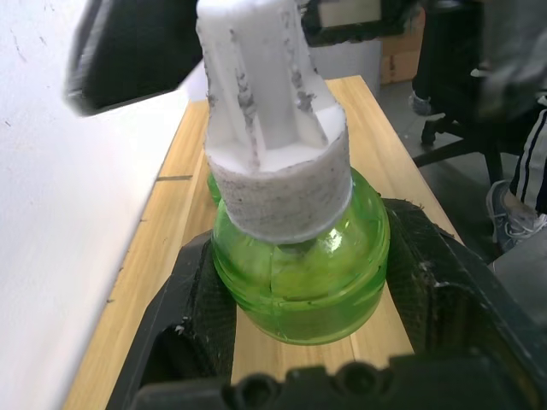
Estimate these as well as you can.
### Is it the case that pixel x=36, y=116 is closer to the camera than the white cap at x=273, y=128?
no

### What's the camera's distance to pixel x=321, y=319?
72 mm

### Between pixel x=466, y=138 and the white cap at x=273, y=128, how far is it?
1032 mm

